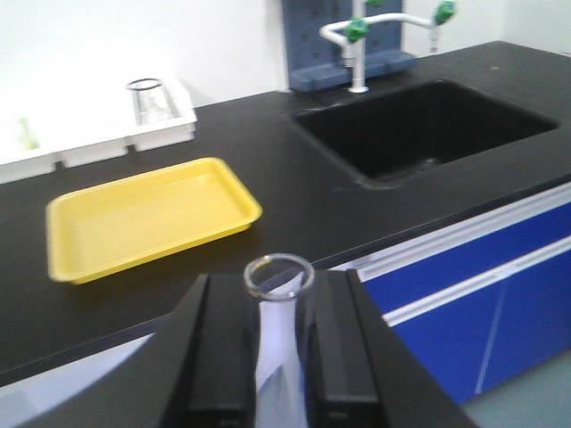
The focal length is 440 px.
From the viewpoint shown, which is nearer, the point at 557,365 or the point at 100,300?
the point at 100,300

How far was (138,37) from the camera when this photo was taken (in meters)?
1.121

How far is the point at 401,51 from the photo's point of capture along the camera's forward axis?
4.555 feet

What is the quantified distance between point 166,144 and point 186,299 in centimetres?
99.4

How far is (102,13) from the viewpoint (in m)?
1.063

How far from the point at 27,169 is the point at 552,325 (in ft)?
4.471

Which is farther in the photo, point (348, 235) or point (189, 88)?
point (189, 88)

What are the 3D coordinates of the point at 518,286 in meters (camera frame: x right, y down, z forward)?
(0.548, 0.205, 1.010)

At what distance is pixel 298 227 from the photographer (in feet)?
2.446

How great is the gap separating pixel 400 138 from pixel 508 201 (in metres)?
0.573

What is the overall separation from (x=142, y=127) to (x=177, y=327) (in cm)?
97.2

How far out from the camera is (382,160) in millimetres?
1350

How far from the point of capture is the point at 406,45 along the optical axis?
144.3 centimetres

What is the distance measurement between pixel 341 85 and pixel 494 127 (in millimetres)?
434

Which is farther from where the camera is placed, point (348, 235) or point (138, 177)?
point (138, 177)

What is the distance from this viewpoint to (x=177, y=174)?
35.08 inches

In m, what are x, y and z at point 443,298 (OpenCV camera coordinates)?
(0.341, 0.209, 0.907)

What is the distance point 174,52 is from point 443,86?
0.771m

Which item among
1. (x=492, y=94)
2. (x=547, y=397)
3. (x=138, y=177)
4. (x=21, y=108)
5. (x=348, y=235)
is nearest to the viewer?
(x=348, y=235)

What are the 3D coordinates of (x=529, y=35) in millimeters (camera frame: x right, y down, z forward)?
(840, -538, 1478)

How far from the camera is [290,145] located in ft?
3.321

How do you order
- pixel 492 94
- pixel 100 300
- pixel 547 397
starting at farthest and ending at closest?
pixel 547 397, pixel 492 94, pixel 100 300

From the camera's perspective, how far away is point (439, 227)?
754mm
